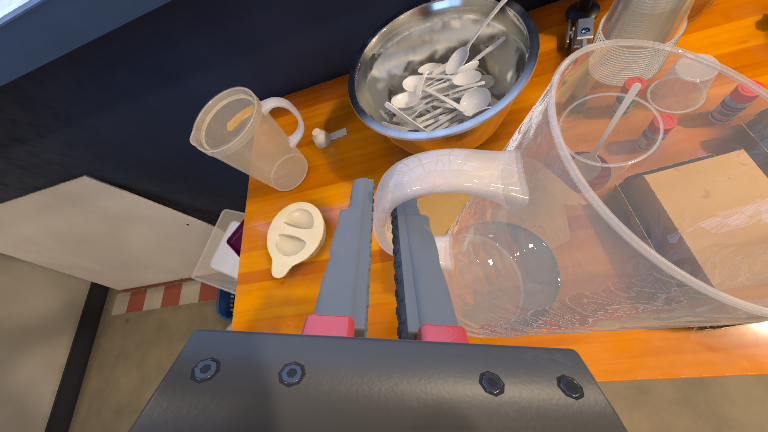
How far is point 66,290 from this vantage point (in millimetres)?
1554

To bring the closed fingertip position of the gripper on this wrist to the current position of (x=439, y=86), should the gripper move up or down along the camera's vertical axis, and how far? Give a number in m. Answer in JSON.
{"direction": "up", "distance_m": 0.182}

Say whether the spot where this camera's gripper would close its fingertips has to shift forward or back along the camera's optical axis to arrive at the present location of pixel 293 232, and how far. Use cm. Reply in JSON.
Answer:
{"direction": "forward", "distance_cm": 32.5}

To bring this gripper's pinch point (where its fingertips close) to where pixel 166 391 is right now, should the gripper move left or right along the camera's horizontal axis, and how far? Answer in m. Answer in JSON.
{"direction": "left", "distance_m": 0.035}

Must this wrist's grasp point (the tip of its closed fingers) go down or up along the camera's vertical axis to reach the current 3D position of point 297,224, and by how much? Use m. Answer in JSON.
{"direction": "down", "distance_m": 0.027}

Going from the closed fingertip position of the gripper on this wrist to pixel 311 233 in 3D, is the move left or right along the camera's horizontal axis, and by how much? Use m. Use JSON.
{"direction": "left", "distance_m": 0.117}

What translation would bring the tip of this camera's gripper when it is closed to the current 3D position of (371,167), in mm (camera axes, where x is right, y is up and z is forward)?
(-21, 72, 349)

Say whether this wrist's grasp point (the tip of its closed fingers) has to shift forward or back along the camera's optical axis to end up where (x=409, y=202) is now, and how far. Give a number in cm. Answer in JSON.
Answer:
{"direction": "back", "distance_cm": 2.7}

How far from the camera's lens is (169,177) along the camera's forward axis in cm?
93.0

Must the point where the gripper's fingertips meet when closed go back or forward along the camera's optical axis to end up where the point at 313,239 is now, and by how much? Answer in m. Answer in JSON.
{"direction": "forward", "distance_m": 0.307}

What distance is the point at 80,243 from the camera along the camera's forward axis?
1.210m

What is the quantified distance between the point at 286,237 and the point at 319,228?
68 mm

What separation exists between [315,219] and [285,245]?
7.0 centimetres

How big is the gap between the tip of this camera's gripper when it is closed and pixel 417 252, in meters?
0.068

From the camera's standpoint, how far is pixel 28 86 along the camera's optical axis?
598 mm

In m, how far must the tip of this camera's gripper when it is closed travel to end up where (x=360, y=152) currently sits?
0.385

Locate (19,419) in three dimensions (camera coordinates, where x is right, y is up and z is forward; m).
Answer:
(-1.622, -0.906, 1.320)

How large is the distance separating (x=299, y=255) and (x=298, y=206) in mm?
88

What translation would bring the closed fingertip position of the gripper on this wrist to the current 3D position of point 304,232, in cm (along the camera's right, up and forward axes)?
(-12.9, -4.0, 31.8)

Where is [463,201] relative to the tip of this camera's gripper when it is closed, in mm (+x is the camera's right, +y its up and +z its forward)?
(101, 6, 207)
